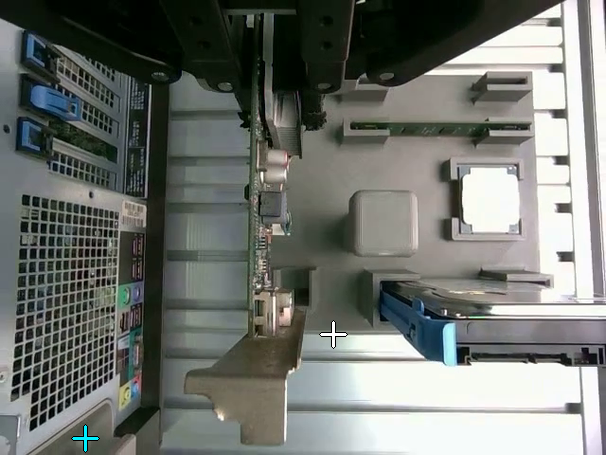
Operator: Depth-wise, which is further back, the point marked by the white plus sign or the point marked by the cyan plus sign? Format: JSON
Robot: {"estimate": "point marked by the white plus sign"}
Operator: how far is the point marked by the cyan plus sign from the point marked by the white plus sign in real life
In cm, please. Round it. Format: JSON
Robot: {"estimate_cm": 18}
